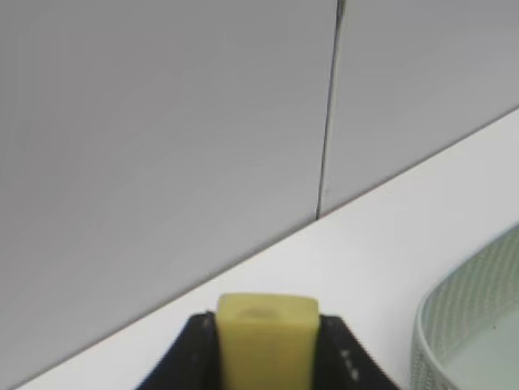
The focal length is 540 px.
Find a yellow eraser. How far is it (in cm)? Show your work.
Position in the image: (266, 331)
Edges: (221, 376), (311, 377)
Size in pixels = √((311 − 221)² + (377 − 376)²) = 90 px
True size ≈ 1.7 cm
Distance = focal length × true size ÷ size in pixels = 540 × 1.7 ÷ 90 = 10.2 cm
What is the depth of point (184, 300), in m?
0.37
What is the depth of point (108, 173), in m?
0.28
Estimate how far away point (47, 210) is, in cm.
26.7
